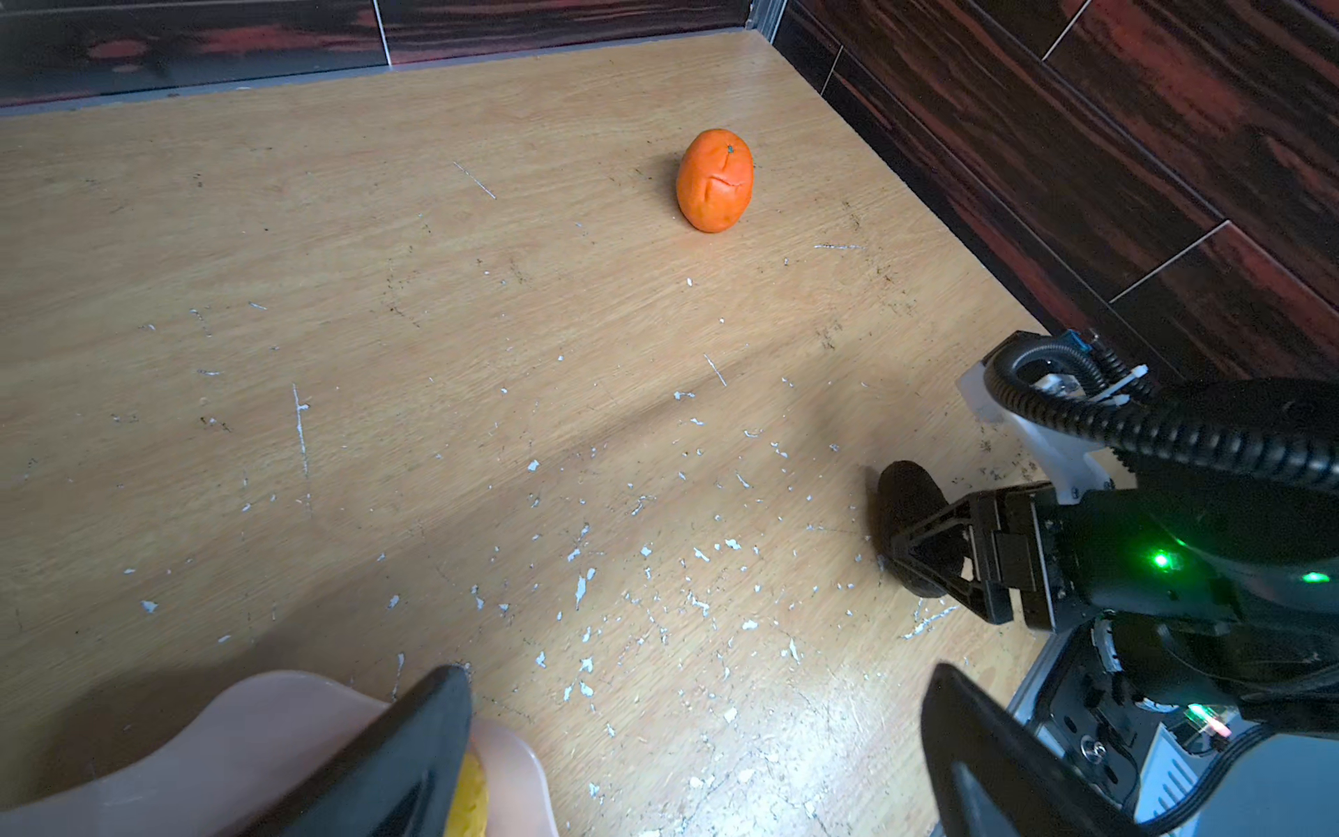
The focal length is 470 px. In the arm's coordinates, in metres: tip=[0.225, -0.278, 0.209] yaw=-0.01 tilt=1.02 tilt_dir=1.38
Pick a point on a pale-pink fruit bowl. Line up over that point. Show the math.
Pale-pink fruit bowl: at (246, 732)
Where the gripper would land: (577, 700)
Gap right in the picture ~ -0.129 m
Gap up in the picture ~ -0.010 m
Picture right, in the arm's axes = (cos(yaw), sin(yaw)) = (cos(-0.01), sin(-0.01)) = (1.000, -0.010)
Picture up, in the arm's axes = (-sin(yaw), cos(yaw)) = (0.010, 1.000)
Move = gap right * picture right + gap up * picture up = -0.129 * (1.000, -0.010) + (-0.010) * (0.010, 1.000) = (-0.129, -0.009) m
New position = tip + move = (0.225, -0.278) + (-0.129, -0.009) = (0.096, -0.287) m
Length of the move = sqrt((-0.129)**2 + (-0.009)**2) = 0.129 m
Lined up before moving (within 0.02 m)? 0.129 >= 0.02, so no
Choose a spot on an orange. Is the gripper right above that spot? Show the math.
Orange: at (715, 181)
Where the gripper would land: (577, 700)
Gap right in the picture ~ 0.074 m
Gap up in the picture ~ 0.362 m
Picture right, in the arm's axes = (cos(yaw), sin(yaw)) = (cos(-0.01), sin(-0.01)) = (1.000, -0.010)
Picture up, in the arm's axes = (-sin(yaw), cos(yaw)) = (0.010, 1.000)
Move = gap right * picture right + gap up * picture up = 0.074 * (1.000, -0.010) + 0.362 * (0.010, 1.000) = (0.078, 0.361) m
New position = tip + move = (0.225, -0.278) + (0.078, 0.361) = (0.303, 0.083) m
Length of the move = sqrt(0.078**2 + 0.361**2) = 0.369 m
Lined up (within 0.02 m)? 0.369 >= 0.02, so no
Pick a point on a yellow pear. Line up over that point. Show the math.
Yellow pear: at (470, 796)
Where the gripper would land: (577, 700)
Gap right in the picture ~ -0.044 m
Gap up in the picture ~ -0.029 m
Picture right, in the arm's axes = (cos(yaw), sin(yaw)) = (cos(-0.01), sin(-0.01)) = (1.000, -0.010)
Picture up, in the arm's axes = (-sin(yaw), cos(yaw)) = (0.010, 1.000)
Move = gap right * picture right + gap up * picture up = -0.044 * (1.000, -0.010) + (-0.029) * (0.010, 1.000) = (-0.044, -0.029) m
New position = tip + move = (0.225, -0.278) + (-0.044, -0.029) = (0.181, -0.307) m
Length of the move = sqrt((-0.044)**2 + (-0.029)**2) = 0.053 m
Lined up before moving (within 0.02 m)? 0.053 >= 0.02, so no
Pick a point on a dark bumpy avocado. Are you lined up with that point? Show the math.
Dark bumpy avocado: at (906, 515)
Where the gripper would land: (577, 700)
Gap right in the picture ~ 0.216 m
Gap up in the picture ~ 0.107 m
Picture right, in the arm's axes = (cos(yaw), sin(yaw)) = (cos(-0.01), sin(-0.01)) = (1.000, -0.010)
Picture up, in the arm's axes = (-sin(yaw), cos(yaw)) = (0.010, 1.000)
Move = gap right * picture right + gap up * picture up = 0.216 * (1.000, -0.010) + 0.107 * (0.010, 1.000) = (0.217, 0.105) m
New position = tip + move = (0.225, -0.278) + (0.217, 0.105) = (0.442, -0.173) m
Length of the move = sqrt(0.217**2 + 0.105**2) = 0.241 m
Lined up (within 0.02 m)? 0.241 >= 0.02, so no
